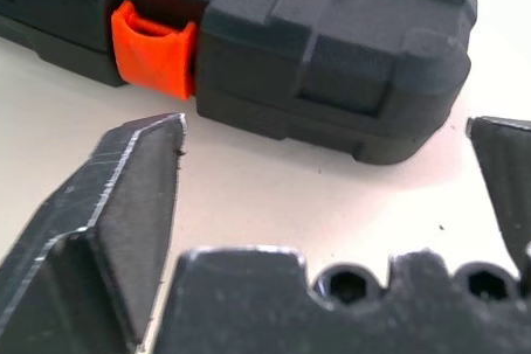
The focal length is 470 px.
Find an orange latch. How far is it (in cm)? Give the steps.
Pixel: (153, 53)
Opposite edges: (113, 36), (192, 61)
Size in pixels = sqrt((192 - 113)^2 + (61 - 36)^2) = 83 px
Actual size ≈ 3.0 cm
Distance = focal length * actual size / size in pixels = 470 * 3.0 / 83 = 17.0 cm
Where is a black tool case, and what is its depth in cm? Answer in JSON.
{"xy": [330, 1], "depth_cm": 17.6}
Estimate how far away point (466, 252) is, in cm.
18.8
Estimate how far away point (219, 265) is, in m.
0.053
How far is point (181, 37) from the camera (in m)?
0.163
